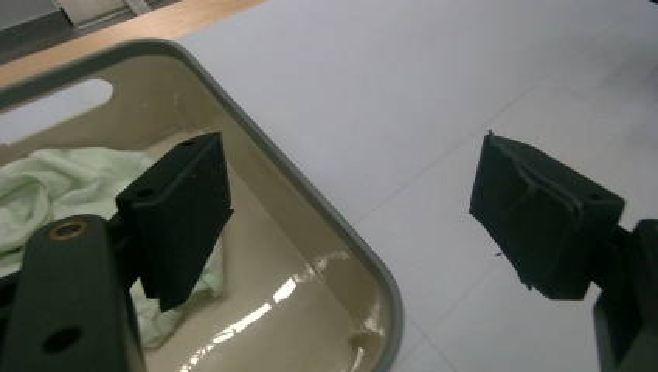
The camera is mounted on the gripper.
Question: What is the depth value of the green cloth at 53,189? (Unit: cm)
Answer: About 22.8 cm.

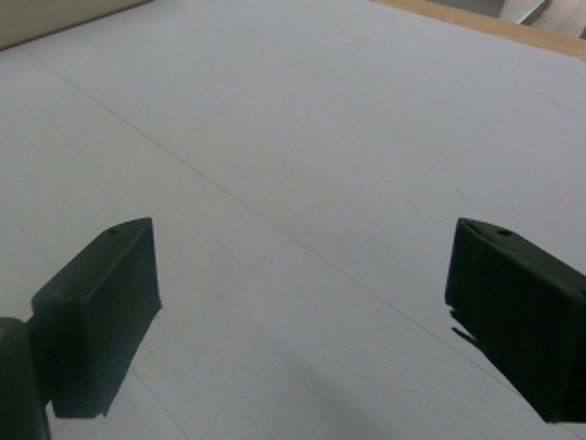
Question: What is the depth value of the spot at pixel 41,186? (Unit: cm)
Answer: About 22.1 cm.

